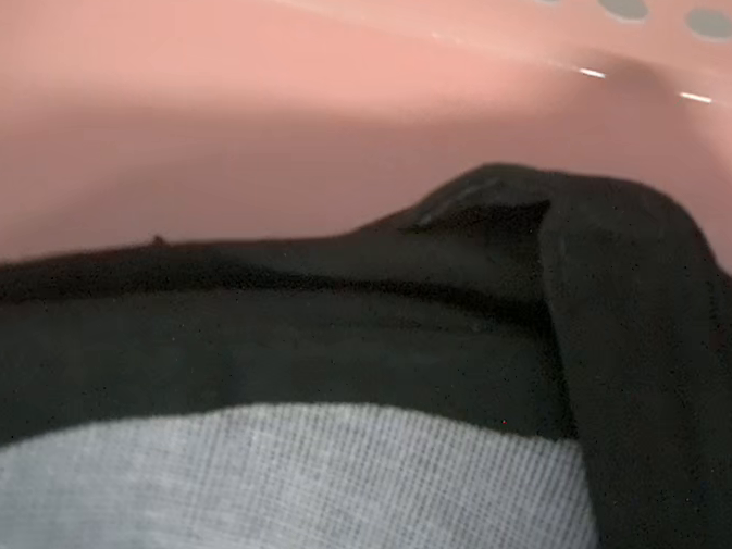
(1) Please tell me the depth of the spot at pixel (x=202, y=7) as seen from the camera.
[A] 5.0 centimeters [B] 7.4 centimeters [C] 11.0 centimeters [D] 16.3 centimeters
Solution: D
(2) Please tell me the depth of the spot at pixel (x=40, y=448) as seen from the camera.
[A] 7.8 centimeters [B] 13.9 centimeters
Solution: B
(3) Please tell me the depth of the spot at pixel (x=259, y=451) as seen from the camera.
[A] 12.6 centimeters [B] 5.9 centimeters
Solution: A
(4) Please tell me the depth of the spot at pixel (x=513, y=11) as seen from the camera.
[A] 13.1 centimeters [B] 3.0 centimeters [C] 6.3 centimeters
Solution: A
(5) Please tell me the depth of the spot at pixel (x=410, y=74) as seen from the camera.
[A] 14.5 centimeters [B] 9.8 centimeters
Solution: A
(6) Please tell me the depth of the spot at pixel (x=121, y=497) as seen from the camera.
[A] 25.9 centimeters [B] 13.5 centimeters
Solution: B
